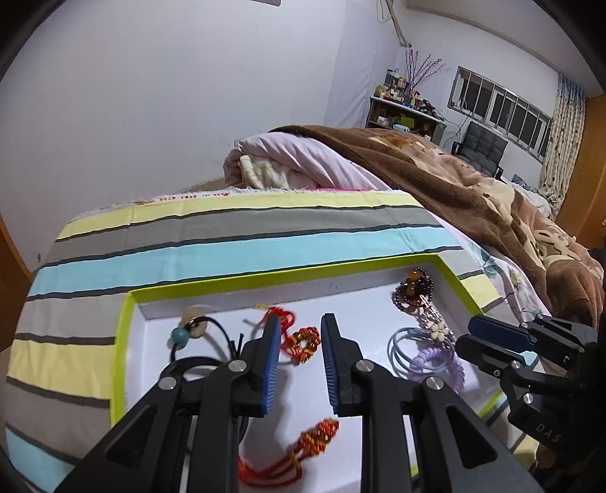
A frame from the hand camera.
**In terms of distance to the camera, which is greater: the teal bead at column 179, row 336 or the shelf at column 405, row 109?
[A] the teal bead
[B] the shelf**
B

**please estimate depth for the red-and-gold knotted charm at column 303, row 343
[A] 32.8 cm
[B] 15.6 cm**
B

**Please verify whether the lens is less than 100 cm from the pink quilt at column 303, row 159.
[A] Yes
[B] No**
A

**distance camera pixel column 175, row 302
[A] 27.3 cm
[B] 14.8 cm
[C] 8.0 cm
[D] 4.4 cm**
B

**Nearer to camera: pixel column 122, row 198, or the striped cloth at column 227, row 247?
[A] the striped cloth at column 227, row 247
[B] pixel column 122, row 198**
A

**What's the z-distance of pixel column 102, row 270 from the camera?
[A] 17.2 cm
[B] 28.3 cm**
A

